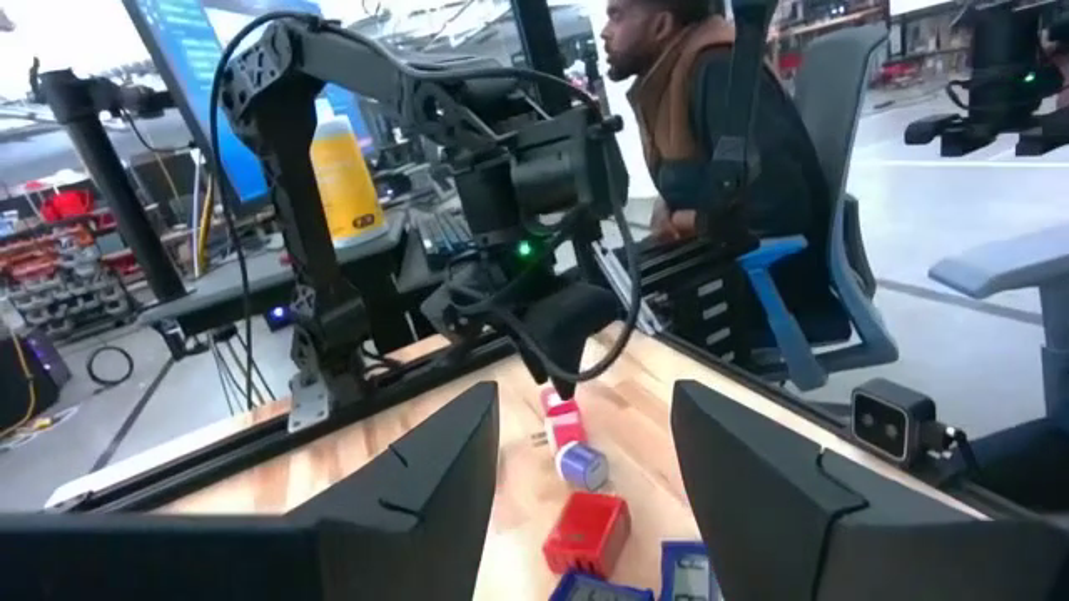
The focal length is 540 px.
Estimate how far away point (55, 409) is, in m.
3.877
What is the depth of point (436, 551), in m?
0.063
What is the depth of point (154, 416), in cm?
333.7
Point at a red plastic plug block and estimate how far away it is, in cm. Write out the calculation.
Pixel: (588, 535)
Edges: (572, 568), (608, 496)
Size in pixels = √((608 − 572)² + (568 − 496)²) = 80 px
Real size ≈ 5.7 cm
Distance from the camera = focal length × real size ÷ size in pixels = 540 × 5.7 ÷ 80 = 38.5 cm
